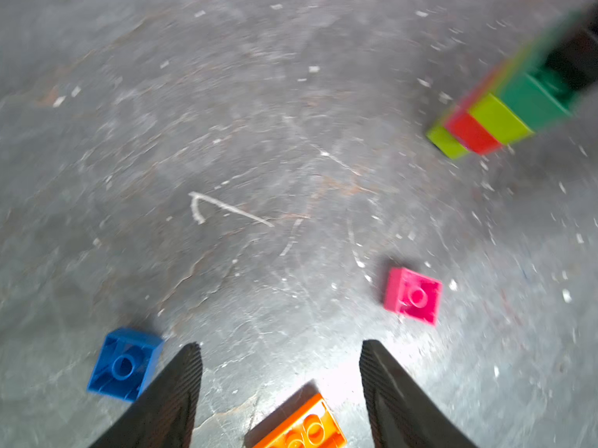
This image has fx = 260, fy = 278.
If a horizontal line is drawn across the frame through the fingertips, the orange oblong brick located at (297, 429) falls below it.
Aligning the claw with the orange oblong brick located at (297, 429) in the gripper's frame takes 1.1 centimeters right and 12.0 centimeters down.
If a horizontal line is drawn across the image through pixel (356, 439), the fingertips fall above it.
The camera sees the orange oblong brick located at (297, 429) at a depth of 18.1 centimeters.
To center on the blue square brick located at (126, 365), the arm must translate left.
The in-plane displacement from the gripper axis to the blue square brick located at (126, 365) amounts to 10.0 centimeters left and 7.0 centimeters down.
